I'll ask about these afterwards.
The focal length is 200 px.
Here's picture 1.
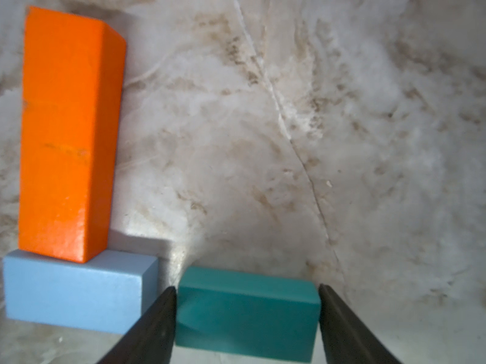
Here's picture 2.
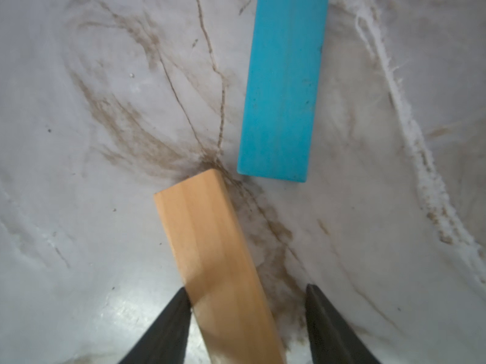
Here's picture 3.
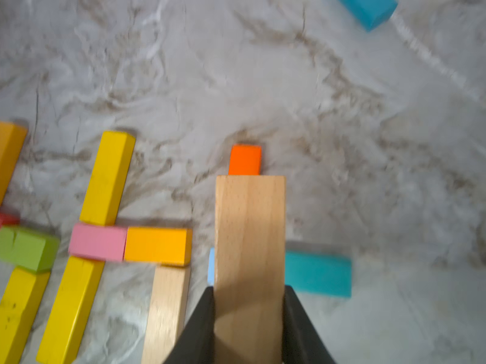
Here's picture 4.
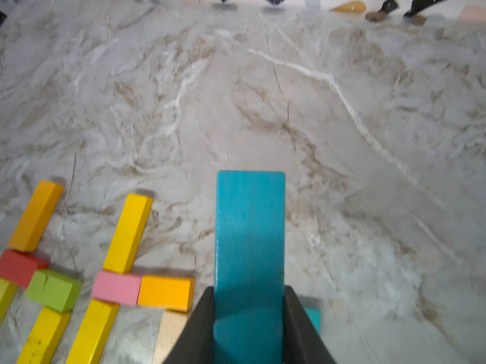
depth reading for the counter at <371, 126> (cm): 27.1
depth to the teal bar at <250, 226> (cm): 7.8
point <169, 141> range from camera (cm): 31.1
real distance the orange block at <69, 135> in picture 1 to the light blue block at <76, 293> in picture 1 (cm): 6.1
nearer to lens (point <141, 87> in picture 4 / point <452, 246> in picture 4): point <452, 246> in picture 4
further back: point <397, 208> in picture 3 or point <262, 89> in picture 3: point <262, 89> in picture 3
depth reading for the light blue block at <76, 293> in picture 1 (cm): 8.8
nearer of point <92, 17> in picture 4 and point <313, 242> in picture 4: point <313, 242> in picture 4
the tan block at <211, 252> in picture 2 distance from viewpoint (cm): 8.2
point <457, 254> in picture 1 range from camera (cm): 9.2
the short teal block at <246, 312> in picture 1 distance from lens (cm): 8.4
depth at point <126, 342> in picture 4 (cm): 24.3
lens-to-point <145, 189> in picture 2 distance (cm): 10.4
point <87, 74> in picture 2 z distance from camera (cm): 10.7
